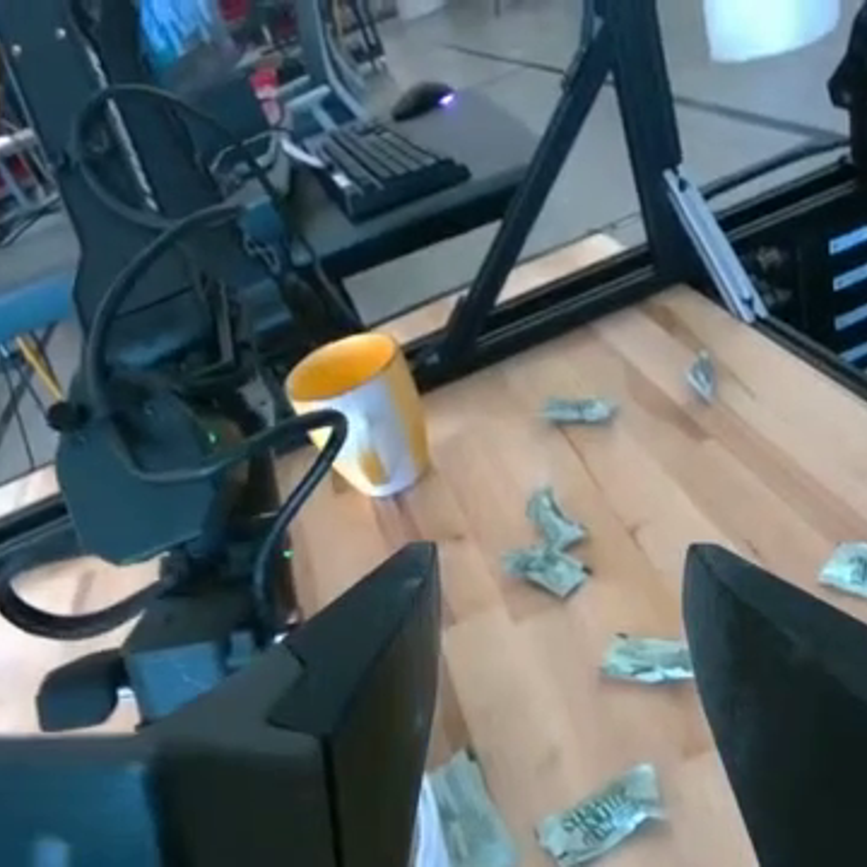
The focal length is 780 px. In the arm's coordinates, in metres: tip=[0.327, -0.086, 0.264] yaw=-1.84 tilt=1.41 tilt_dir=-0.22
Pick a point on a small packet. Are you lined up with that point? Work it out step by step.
Small packet: pixel (863, 574)
Going straight down, the gripper lands: below the image
Gap right in the image ~ 0.118 m
Gap up in the image ~ 0.230 m
Image right, in the arm's axes = (cos(yaw), sin(yaw)) = (cos(-1.84), sin(-1.84)) = (-0.266, -0.964)
Image up, in the arm's axes = (-sin(yaw), cos(yaw)) = (0.964, -0.266)
Move = gap right * image right + gap up * image up = 0.118 * (-0.266, -0.964) + 0.230 * (0.964, -0.266) = (0.190, -0.175) m
Target = tip + move = (0.327, -0.086) + (0.190, -0.175) = (0.517, -0.261) m
Distance to move = sqrt(0.190**2 + (-0.175)**2) = 0.258 m
Lined up (within 0.02 m)? 0.258 >= 0.02, so no
